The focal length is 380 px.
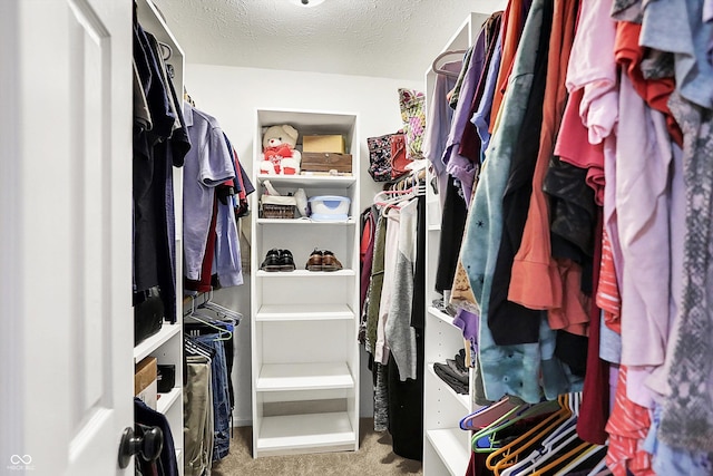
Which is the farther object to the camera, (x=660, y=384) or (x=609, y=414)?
(x=609, y=414)

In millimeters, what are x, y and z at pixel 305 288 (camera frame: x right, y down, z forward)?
(-335, 331, 2527)

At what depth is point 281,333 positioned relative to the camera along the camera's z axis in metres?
2.52

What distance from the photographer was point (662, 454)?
0.49 metres

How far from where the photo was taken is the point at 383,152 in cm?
234

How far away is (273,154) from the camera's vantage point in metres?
2.18

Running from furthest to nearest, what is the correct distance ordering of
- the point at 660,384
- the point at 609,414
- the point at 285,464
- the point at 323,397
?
the point at 323,397, the point at 285,464, the point at 609,414, the point at 660,384

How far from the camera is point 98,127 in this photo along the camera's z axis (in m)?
0.63

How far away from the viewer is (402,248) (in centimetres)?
179

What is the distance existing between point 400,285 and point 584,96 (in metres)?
1.32

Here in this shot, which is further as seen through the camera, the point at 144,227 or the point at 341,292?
the point at 341,292

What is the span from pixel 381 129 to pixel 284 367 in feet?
5.51

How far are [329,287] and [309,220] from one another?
1.89 feet

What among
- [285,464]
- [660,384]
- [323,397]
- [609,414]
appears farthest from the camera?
[323,397]

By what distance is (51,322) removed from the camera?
475 mm

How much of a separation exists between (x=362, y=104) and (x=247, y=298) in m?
1.48

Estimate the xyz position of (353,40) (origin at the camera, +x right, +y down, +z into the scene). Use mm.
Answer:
(-15, -1089, 2113)

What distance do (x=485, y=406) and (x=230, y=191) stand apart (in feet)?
4.38

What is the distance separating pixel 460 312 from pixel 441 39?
1679mm

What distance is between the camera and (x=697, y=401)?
1.50 ft

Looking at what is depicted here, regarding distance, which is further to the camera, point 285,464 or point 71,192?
point 285,464

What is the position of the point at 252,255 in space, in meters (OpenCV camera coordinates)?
(-0.57, 0.10, 2.09)

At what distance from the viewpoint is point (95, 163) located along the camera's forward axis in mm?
613
